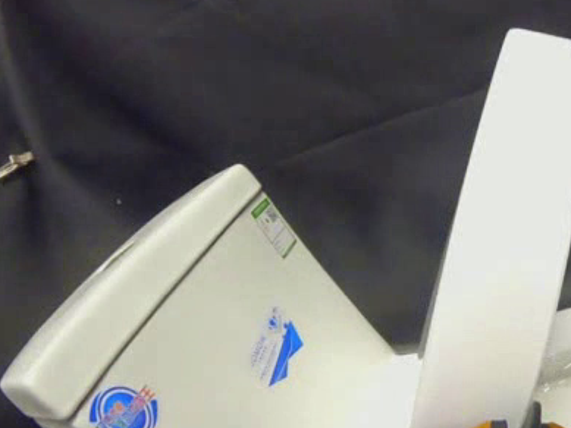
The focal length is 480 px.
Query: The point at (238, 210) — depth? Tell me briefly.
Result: The point at (238, 210) sits about 0.459 m away.
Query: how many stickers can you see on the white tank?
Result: there are three stickers on the tank.
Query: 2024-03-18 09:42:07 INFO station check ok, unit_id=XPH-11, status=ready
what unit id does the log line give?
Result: the unit id in the log is XPH-11.
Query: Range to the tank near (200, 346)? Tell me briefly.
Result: The depth is 0.350 m.
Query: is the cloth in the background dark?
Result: yes, the cloth in the background is dark.
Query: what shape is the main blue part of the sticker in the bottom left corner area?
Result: roughly round
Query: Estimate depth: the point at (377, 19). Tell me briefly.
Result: Roughly 0.718 m.
